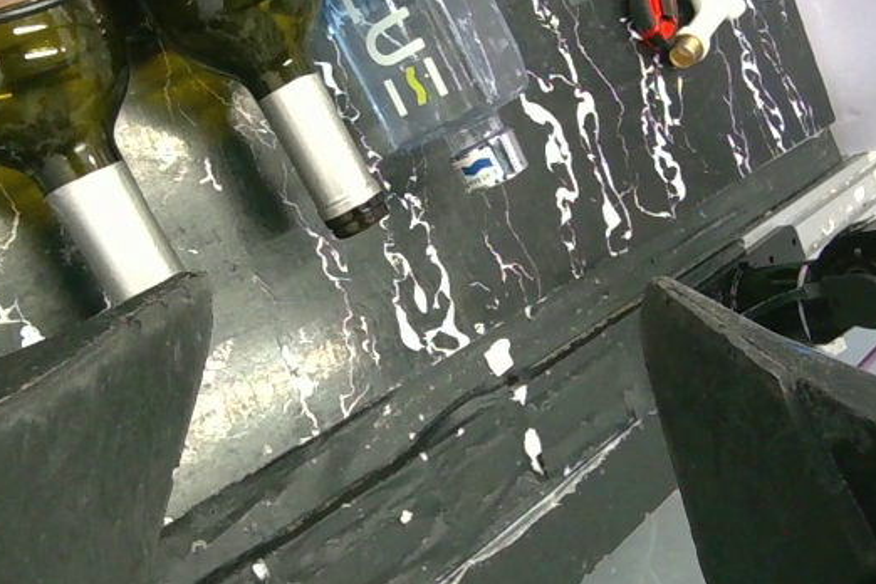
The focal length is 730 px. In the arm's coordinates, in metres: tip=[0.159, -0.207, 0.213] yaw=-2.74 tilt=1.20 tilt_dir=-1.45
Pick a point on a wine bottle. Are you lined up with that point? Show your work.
Wine bottle: at (10, 89)
Where the gripper would land if it went straight down: (156, 337)
Error right in the image ≈ -0.071 m
Error up in the image ≈ 0.073 m
Image right, in the arm's axes = (cos(yaw), sin(yaw)) = (cos(-2.74), sin(-2.74)) = (-0.920, -0.391)
Image up, in the arm's axes = (-sin(yaw), cos(yaw)) = (0.391, -0.920)
Move = error right · image right + error up · image up = -0.071 · (-0.920, -0.391) + 0.073 · (0.391, -0.920) = (0.094, -0.039) m
Goal = tip + move = (0.159, -0.207) + (0.094, -0.039) = (0.253, -0.246) m
Distance to move = √(0.094² + (-0.039)²) = 0.102 m
Lined up (within 0.02 m)? 0.102 ≥ 0.02, so no
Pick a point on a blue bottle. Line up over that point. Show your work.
Blue bottle: at (420, 32)
Where the gripper would land if it went straight down: (156, 337)
Error right in the image ≈ 0.082 m
Error up in the image ≈ 0.135 m
Image right, in the arm's axes = (cos(yaw), sin(yaw)) = (cos(-2.74), sin(-2.74)) = (-0.920, -0.391)
Image up, in the arm's axes = (-sin(yaw), cos(yaw)) = (0.391, -0.920)
Move = error right · image right + error up · image up = 0.082 · (-0.920, -0.391) + 0.135 · (0.391, -0.920) = (-0.023, -0.156) m
Goal = tip + move = (0.159, -0.207) + (-0.023, -0.156) = (0.136, -0.363) m
Distance to move = √((-0.023)² + (-0.156)²) = 0.158 m
Already lined up (within 0.02 m)? 0.158 ≥ 0.02, so no
